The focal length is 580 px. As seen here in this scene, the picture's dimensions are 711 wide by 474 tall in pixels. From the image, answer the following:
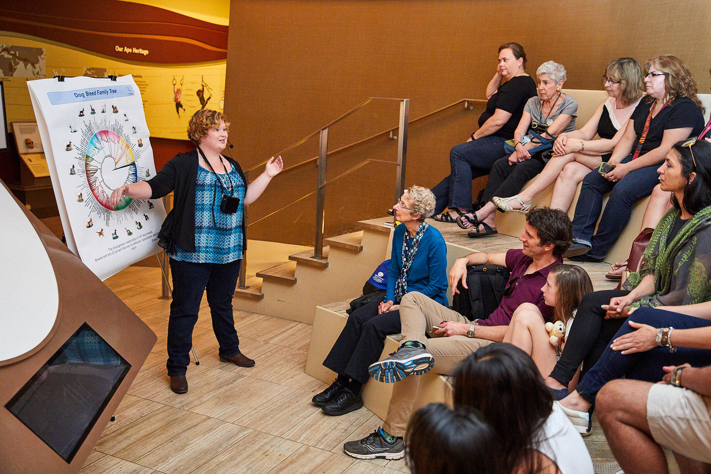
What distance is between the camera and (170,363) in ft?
11.2

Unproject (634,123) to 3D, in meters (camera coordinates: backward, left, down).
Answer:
(-3.62, -1.76, -0.72)

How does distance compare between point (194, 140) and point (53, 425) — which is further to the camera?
point (194, 140)

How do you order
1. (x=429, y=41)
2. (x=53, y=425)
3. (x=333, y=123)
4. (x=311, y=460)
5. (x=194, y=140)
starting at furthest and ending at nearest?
(x=429, y=41) > (x=333, y=123) > (x=194, y=140) > (x=311, y=460) > (x=53, y=425)

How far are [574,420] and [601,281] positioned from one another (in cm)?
120

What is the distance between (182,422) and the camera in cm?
305

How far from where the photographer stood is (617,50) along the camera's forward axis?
4766mm

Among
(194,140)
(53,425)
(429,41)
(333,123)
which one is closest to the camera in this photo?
(53,425)

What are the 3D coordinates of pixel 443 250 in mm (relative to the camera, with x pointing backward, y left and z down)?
(-3211, -490, 77)

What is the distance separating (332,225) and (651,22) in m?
3.01

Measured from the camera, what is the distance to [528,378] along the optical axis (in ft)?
4.19

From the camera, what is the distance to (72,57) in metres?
6.93

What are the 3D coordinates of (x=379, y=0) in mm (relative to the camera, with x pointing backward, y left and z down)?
(-5777, -243, -2379)

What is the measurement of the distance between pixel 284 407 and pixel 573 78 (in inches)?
146

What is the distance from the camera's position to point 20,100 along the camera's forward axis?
6.53 meters

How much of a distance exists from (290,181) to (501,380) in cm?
525

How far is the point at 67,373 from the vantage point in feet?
6.89

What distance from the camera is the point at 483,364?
129cm

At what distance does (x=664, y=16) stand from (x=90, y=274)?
14.8ft

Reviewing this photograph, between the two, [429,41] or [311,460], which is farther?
[429,41]

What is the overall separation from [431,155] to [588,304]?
350cm

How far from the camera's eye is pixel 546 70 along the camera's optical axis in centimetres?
407

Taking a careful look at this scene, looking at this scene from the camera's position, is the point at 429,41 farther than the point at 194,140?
Yes
